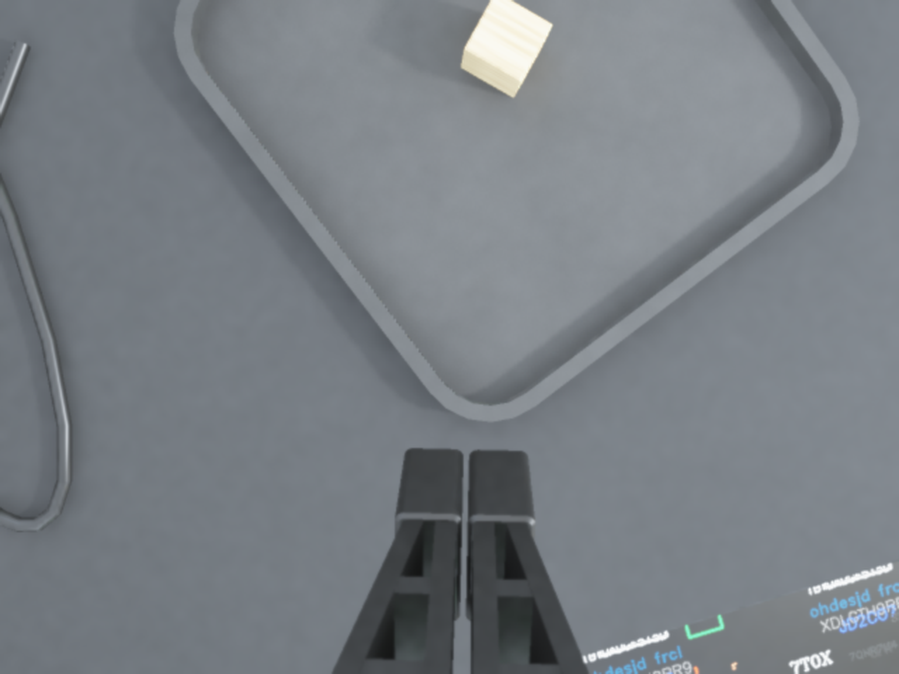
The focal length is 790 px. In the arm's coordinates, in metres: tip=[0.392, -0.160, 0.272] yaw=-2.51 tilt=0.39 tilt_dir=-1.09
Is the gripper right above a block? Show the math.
Block: pixel (504, 45)
Spot straight below the gripper: (433, 366)
Error right in the picture ≈ 0.028 m
Error up in the picture ≈ 0.141 m
Picture right, in the arm's axes = (cos(yaw), sin(yaw)) = (cos(-2.51), sin(-2.51)) = (-0.807, -0.590)
Picture up, in the arm's axes = (-sin(yaw), cos(yaw)) = (0.590, -0.807)
Move = error right × picture right + error up × picture up = 0.028 × (-0.807, -0.590) + 0.141 × (0.590, -0.807) = (0.061, -0.130) m
Target = tip + move = (0.392, -0.160) + (0.061, -0.130) = (0.453, -0.290) m
Distance to move = √(0.061² + (-0.130)²) = 0.144 m
Lined up (within 0.02 m)? 0.144 ≥ 0.02, so no
